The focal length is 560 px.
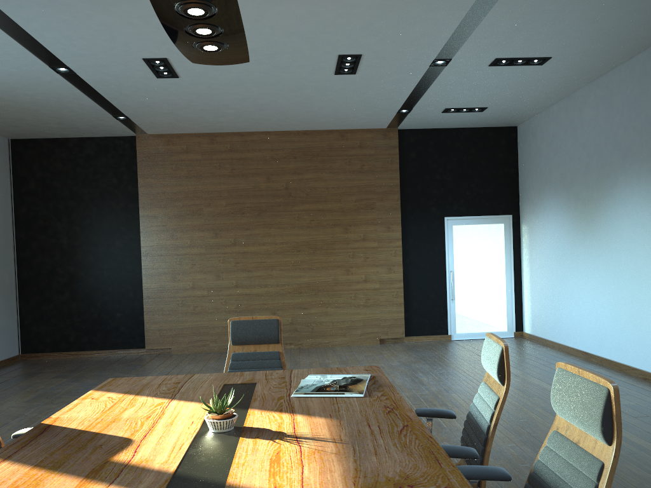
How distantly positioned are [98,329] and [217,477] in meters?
8.37

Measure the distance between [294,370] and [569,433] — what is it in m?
2.05

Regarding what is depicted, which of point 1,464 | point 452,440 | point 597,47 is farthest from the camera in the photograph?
point 597,47

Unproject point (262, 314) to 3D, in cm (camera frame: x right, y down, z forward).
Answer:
(-107, 77, 961)

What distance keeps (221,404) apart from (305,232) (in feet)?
23.8

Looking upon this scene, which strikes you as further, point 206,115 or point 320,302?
point 320,302

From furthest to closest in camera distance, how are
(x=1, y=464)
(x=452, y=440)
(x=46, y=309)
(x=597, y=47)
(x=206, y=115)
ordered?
(x=46, y=309) > (x=206, y=115) > (x=597, y=47) > (x=452, y=440) > (x=1, y=464)

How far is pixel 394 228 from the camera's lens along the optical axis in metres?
9.70

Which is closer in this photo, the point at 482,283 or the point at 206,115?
the point at 206,115

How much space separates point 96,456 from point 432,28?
4.87m

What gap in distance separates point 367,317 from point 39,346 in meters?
5.58

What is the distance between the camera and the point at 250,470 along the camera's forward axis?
199cm

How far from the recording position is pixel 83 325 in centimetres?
954

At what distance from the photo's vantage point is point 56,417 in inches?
110

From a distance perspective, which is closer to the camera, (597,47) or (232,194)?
(597,47)

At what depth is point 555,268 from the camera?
862 centimetres

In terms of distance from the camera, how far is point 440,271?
32.3 feet

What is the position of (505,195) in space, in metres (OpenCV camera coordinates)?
(3.17, -1.31, 9.89)

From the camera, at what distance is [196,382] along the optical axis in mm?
3473

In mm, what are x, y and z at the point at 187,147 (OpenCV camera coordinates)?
(-2318, -2060, 9483)

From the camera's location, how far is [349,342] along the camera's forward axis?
31.7ft

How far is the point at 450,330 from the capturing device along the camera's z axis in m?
9.89

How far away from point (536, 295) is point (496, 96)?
3.38 m
